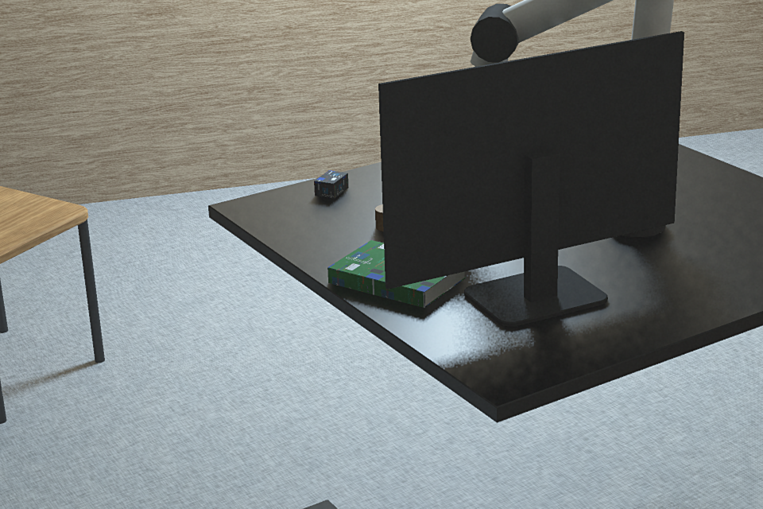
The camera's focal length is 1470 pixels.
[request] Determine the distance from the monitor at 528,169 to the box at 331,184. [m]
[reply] Approximately 0.69 meters.
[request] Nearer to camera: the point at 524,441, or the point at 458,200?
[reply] The point at 458,200 is in front.
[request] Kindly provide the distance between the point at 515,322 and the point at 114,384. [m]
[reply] Roughly 1.78 meters.
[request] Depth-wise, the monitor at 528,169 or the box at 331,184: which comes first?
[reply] the monitor
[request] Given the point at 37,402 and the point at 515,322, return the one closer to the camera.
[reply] It's the point at 515,322.
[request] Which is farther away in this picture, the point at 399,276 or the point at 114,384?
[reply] Probably the point at 114,384.
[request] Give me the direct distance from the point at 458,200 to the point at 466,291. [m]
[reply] Around 0.23 meters.
